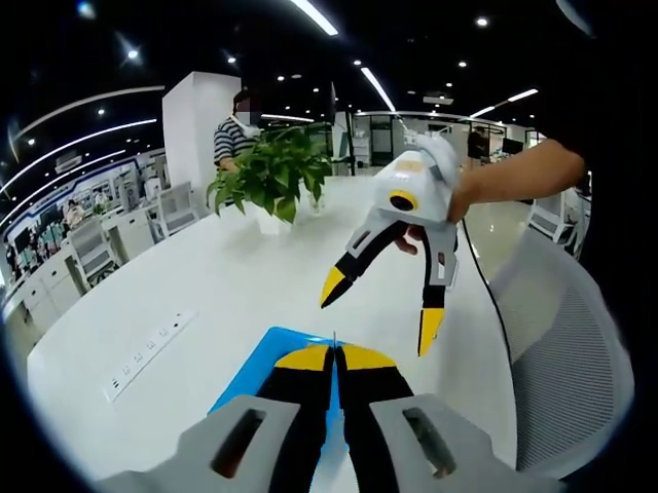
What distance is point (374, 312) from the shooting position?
1.202ft

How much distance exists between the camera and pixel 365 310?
1.226 ft

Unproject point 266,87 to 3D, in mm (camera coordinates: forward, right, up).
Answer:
(3415, -1374, 3287)

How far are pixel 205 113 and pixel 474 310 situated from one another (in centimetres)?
344.3

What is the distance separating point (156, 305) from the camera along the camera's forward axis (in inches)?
15.16

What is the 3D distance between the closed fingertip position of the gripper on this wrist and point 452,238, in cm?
15.7

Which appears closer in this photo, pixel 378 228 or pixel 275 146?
pixel 378 228

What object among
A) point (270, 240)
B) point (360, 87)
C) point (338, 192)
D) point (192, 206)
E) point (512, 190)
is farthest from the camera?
point (360, 87)

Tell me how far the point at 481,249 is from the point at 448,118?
4.392 meters

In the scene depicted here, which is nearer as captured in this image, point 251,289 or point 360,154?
point 251,289

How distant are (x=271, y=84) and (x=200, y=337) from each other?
4.723 m

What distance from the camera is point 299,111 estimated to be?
4545 millimetres

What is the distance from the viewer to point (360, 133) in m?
5.554

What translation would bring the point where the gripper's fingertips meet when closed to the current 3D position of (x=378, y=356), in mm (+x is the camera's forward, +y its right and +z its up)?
(-26, 17, 8)

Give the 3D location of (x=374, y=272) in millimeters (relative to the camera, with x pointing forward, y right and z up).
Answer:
(478, 92, -56)

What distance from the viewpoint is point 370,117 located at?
208.40 inches

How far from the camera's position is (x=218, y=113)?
241.5 cm

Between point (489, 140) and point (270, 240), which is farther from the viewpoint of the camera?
point (489, 140)

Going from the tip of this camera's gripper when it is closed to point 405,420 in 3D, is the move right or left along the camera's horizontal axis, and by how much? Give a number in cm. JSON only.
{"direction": "right", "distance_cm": 1.7}

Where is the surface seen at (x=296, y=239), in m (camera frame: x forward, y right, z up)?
(0.666, -0.115, 0.025)

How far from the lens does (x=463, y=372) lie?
0.751 feet

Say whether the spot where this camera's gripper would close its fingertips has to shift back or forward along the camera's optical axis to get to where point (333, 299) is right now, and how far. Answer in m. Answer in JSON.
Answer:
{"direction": "forward", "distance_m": 0.128}

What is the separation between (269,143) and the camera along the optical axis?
611 mm

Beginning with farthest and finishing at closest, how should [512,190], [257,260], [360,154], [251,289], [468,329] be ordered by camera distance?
[360,154] → [257,260] → [251,289] → [468,329] → [512,190]

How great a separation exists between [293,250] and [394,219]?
0.419 meters

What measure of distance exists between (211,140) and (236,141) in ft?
5.924

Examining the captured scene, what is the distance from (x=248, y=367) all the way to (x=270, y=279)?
0.884 ft
